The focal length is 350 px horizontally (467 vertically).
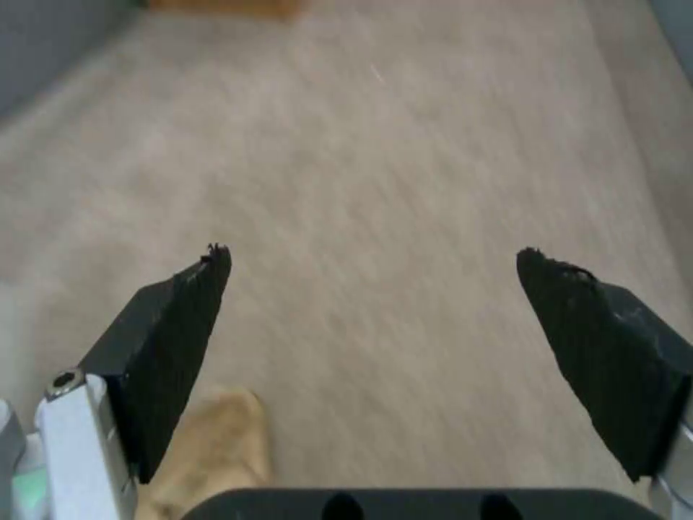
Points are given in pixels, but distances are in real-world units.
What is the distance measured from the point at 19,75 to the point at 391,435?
0.835 meters

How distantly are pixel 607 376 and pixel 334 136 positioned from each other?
1.742ft

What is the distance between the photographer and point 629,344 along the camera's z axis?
0.265ft

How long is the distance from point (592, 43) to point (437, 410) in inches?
28.03

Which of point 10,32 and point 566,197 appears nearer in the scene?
point 566,197

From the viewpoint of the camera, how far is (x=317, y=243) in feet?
1.500

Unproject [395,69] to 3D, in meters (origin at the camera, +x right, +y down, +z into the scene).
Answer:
(0.095, -0.284, 0.688)

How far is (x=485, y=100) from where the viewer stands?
24.34 inches

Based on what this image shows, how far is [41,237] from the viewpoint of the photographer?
482mm

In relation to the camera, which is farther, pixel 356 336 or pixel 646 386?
pixel 356 336

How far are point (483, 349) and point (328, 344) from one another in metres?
0.165

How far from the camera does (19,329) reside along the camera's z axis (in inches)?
15.95

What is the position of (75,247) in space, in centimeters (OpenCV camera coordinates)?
(-36.7, -1.6, 47.0)

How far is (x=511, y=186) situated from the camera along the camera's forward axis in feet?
1.642

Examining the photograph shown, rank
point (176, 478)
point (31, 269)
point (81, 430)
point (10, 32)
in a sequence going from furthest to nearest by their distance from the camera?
1. point (10, 32)
2. point (31, 269)
3. point (176, 478)
4. point (81, 430)

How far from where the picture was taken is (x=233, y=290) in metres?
0.423

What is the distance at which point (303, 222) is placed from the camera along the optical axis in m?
0.479
